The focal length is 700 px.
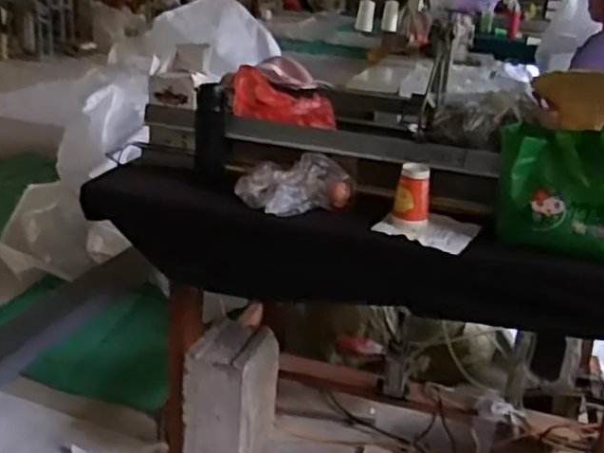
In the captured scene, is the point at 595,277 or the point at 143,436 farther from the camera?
the point at 143,436

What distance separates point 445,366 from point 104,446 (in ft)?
3.162

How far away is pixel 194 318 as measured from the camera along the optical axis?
61.39 inches

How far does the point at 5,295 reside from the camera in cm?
261.6

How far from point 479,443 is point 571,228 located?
2.658ft

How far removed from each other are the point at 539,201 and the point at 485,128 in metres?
0.188

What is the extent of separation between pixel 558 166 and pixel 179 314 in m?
0.843

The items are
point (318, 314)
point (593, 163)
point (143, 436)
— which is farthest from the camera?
point (318, 314)

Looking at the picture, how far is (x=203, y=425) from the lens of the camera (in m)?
1.603

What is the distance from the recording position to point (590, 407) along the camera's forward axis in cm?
187.9

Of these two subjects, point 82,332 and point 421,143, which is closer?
point 421,143

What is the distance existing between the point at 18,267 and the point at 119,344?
577mm

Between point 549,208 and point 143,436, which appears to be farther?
point 143,436

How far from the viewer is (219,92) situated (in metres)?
1.402

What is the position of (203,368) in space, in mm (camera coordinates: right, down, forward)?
(-209, 299, 1501)

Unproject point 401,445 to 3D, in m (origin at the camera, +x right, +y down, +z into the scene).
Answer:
(0.264, 0.582, 1.901)

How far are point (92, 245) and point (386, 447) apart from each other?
1431 mm

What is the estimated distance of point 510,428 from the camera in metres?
1.766

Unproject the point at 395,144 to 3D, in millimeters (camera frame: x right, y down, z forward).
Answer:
(196, -172, 1460)

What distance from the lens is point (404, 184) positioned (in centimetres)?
130.5

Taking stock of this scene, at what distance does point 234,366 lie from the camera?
59.25 inches

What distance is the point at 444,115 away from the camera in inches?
54.57

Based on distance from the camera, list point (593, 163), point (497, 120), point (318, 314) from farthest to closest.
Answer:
point (318, 314)
point (497, 120)
point (593, 163)
